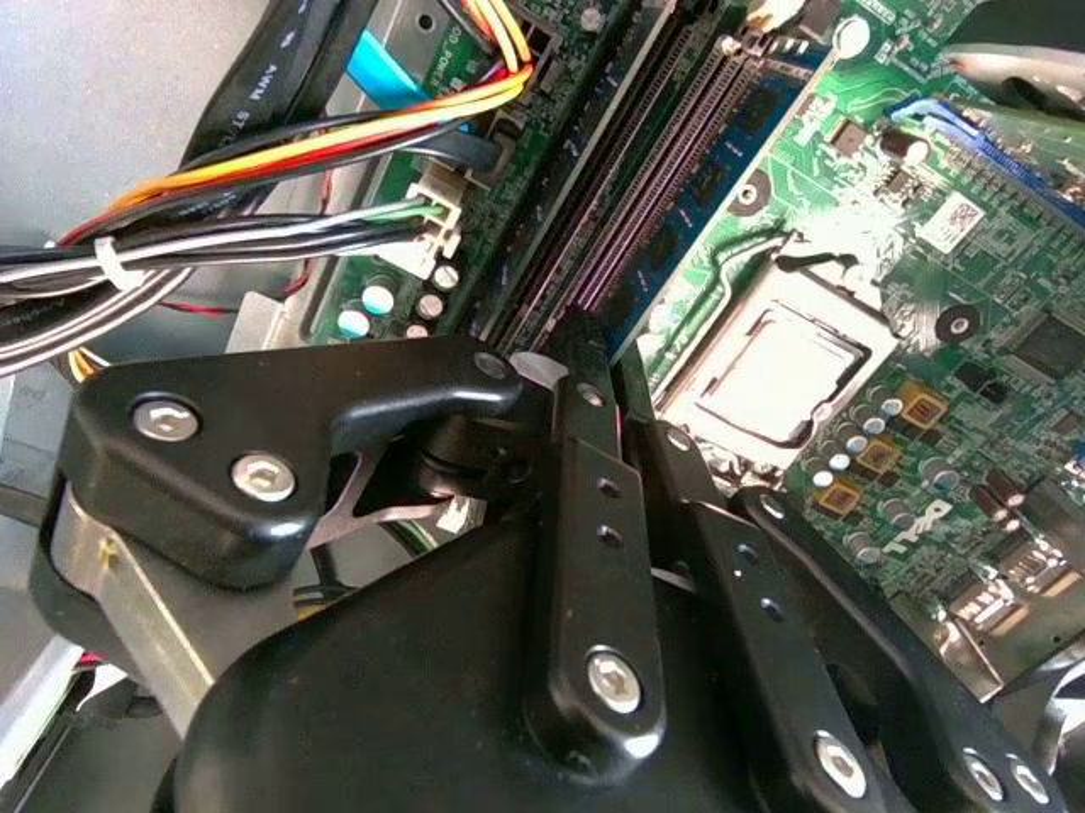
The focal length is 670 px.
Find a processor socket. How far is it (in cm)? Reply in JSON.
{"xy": [792, 354], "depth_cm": 18.3}
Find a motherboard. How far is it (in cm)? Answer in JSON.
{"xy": [831, 244], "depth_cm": 17.2}
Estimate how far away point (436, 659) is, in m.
0.068
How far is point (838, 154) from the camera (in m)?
0.160
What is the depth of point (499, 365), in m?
0.122
